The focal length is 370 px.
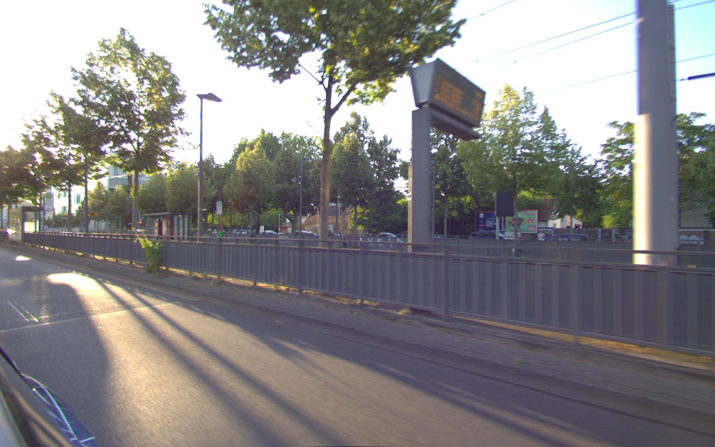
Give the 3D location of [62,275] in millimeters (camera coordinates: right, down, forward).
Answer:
(-8967, 1601, 11496)

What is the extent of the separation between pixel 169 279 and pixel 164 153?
5.95m

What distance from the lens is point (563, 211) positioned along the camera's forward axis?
1023 inches

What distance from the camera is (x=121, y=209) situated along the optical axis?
4775 cm

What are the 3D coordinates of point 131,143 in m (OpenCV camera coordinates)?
(-7.91, -2.72, 13.32)

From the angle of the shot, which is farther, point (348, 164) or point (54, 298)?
point (348, 164)

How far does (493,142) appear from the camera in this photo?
15155 millimetres

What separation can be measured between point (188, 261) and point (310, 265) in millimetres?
4607

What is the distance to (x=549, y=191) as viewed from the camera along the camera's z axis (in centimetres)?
1470

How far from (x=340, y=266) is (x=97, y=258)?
1339 centimetres

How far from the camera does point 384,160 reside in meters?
37.4

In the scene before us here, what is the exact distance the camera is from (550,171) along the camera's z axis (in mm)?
14073

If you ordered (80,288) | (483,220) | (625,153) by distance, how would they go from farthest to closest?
(483,220), (625,153), (80,288)

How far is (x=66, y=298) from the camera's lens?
7.77 metres

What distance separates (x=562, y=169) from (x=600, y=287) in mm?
11861

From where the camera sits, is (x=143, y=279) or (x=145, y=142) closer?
(x=143, y=279)

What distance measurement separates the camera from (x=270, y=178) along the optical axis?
29.5m

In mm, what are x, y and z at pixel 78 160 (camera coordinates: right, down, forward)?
(-13840, -3021, 18771)

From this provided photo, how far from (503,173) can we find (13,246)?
3427 centimetres

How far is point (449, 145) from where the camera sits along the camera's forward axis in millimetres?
30017

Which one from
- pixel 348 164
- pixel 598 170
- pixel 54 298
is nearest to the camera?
pixel 54 298

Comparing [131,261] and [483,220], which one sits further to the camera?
[483,220]

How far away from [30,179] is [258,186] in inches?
602
